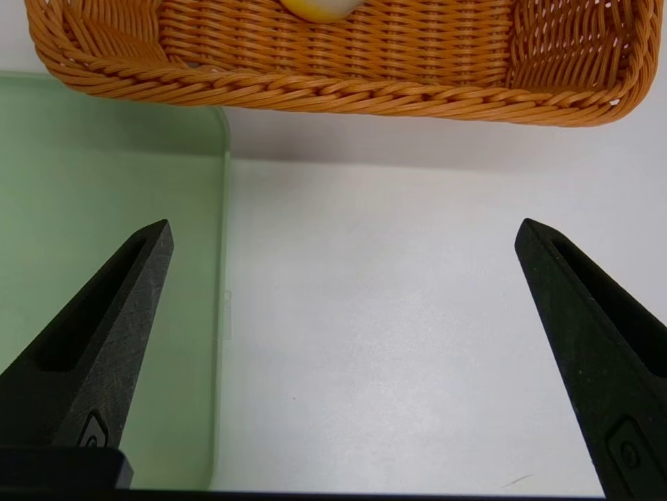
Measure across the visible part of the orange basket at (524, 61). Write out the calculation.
True size: about 28.3 cm
Edge pixels: (44, 62), (656, 62)
Size in the image = 656 - 44 = 612 px
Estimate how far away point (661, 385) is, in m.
0.07
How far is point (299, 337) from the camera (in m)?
0.29
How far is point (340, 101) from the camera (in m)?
0.20
